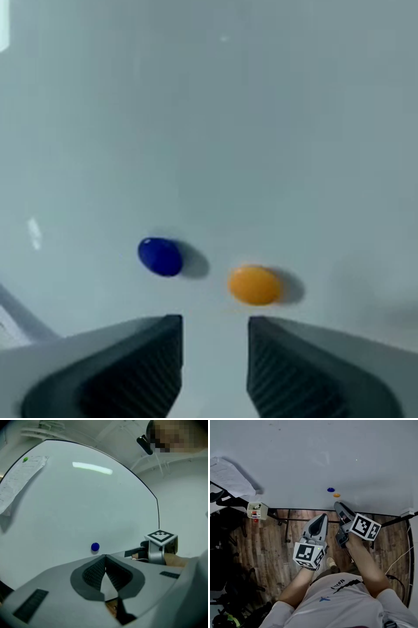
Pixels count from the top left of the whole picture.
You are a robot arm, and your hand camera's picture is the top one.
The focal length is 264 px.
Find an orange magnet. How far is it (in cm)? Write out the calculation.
Position in the image: (254, 282)
Endpoints: (228, 285), (284, 285)
Size in pixels = 284 - 228 = 56 px
True size ≈ 3.2 cm
Distance = focal length × true size / size in pixels = 264 × 3.2 / 56 = 15.1 cm
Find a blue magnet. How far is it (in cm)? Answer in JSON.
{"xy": [161, 257], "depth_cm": 14.6}
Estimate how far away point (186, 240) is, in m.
0.147
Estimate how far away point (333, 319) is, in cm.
14.3
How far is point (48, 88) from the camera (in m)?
0.125
